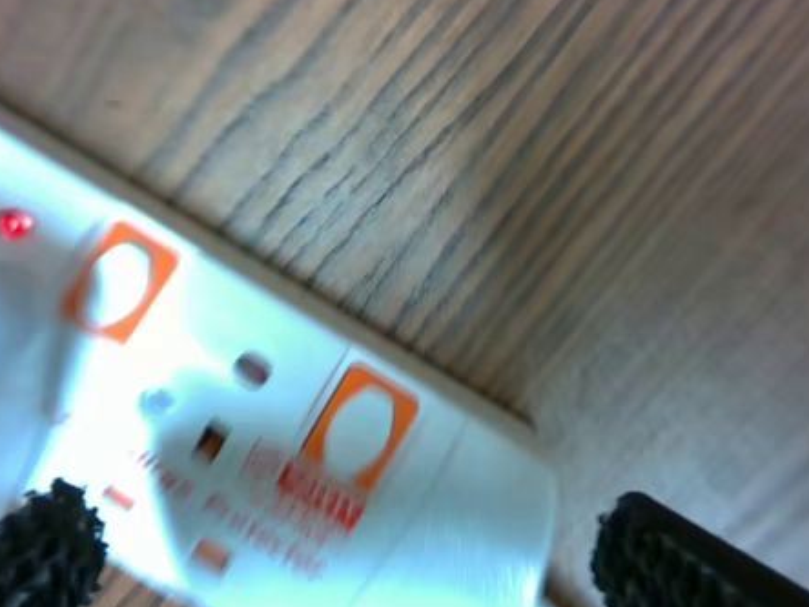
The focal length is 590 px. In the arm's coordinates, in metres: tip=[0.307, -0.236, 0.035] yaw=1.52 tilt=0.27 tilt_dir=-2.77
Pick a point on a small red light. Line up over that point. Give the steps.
Small red light: at (11, 219)
Spot straight below the gripper: (371, 477)
Gap right in the image ≈ -0.070 m
Gap up in the image ≈ 0.048 m
Image right, in the arm's axes = (cos(yaw), sin(yaw)) = (cos(1.52), sin(1.52)) = (0.051, 0.999)
Image up, in the arm's axes = (-sin(yaw), cos(yaw)) = (-0.999, 0.051)
Move = gap right * image right + gap up * image up = -0.070 * (0.051, 0.999) + 0.048 * (-0.999, 0.051) = (-0.052, -0.067) m
Goal = tip + move = (0.307, -0.236) + (-0.052, -0.067) = (0.255, -0.303) m
Distance to move = sqrt((-0.052)^2 + (-0.067)^2) = 0.085 m
Already lined up (within 0.02 m)? 0.085 >= 0.02, so no
